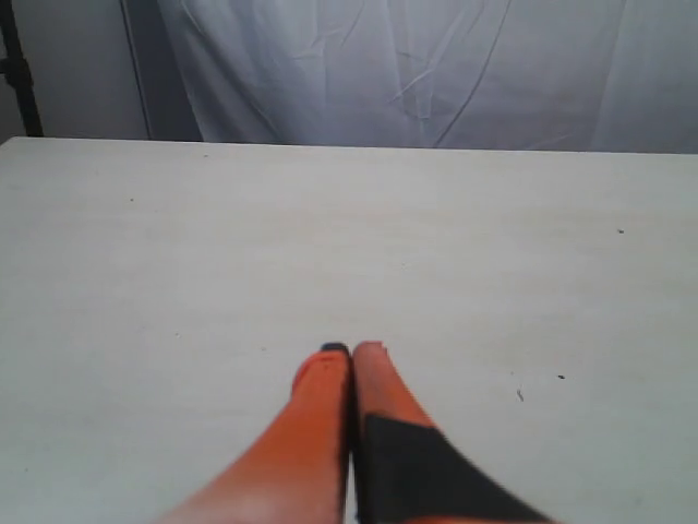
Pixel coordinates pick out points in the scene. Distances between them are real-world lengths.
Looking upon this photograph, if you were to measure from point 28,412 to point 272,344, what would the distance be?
15.4cm

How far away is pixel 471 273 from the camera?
0.463 m

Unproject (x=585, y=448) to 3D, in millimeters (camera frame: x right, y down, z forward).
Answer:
(140, 123, 318)

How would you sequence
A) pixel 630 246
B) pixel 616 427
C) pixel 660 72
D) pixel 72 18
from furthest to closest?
pixel 72 18 > pixel 660 72 > pixel 630 246 > pixel 616 427

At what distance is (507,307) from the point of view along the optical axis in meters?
0.425

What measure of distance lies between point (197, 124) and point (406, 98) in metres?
0.403

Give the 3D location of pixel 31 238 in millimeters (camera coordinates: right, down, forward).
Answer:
(-289, 1, 495)

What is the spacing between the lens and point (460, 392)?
0.351m

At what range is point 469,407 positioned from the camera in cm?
34.1

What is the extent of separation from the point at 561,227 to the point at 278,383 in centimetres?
32.9

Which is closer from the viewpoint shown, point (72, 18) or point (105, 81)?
point (72, 18)

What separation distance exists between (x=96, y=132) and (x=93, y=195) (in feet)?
1.576

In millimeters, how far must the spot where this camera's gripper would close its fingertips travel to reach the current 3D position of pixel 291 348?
269

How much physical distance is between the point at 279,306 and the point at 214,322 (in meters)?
0.051

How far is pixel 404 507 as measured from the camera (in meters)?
0.061

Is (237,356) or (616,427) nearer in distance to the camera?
(616,427)

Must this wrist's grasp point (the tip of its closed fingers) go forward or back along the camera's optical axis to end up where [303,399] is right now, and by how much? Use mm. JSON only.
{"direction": "back", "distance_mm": 29}

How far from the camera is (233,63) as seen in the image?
2.861ft

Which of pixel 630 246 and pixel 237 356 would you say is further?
pixel 630 246

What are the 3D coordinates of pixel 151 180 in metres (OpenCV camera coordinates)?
(-0.218, -0.063, 0.599)

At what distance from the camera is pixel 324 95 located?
0.850m

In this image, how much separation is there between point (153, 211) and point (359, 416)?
1.615ft

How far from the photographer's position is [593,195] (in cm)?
58.9

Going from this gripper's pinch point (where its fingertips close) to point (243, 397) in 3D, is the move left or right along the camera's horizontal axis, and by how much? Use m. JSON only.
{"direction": "left", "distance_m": 0.068}

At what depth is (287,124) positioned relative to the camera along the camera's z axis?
901mm

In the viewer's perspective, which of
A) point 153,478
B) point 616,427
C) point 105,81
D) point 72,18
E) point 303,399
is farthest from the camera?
point 105,81

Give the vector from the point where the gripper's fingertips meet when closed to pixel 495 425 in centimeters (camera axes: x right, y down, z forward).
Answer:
(8.9, 8.2, 21.0)
